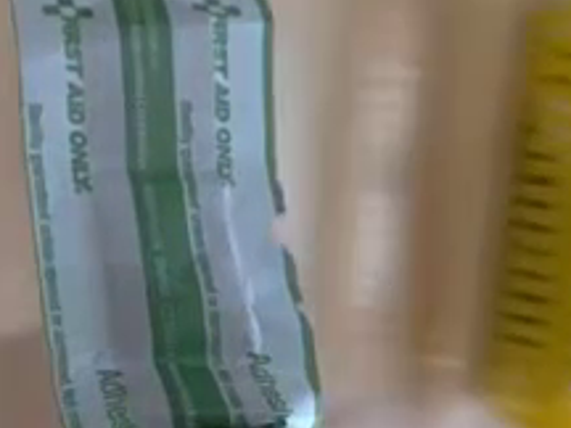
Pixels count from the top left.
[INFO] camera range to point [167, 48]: 11.2 cm
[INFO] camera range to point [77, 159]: 10.8 cm
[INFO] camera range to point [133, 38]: 11.1 cm
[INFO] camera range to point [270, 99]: 11.7 cm
